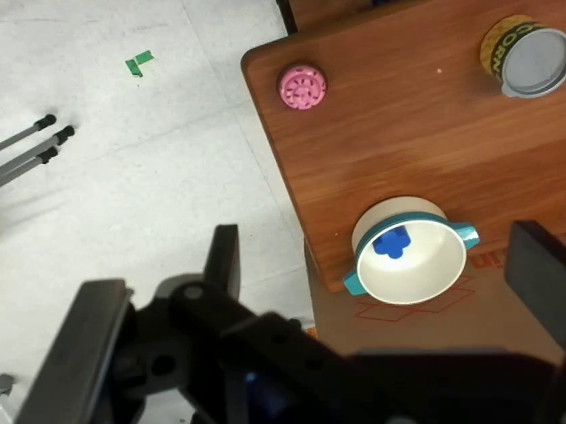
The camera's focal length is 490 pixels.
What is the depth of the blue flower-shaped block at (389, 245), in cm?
58.5
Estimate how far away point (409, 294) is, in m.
0.618
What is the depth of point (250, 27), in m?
1.219
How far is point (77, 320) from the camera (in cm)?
10.3
